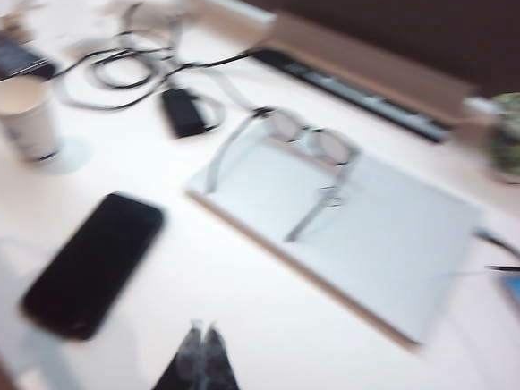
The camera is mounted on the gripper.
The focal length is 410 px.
> What about the black phone seen at column 69, row 300, within 20 centimetres of the jaw tips? Reply YES or NO.
NO
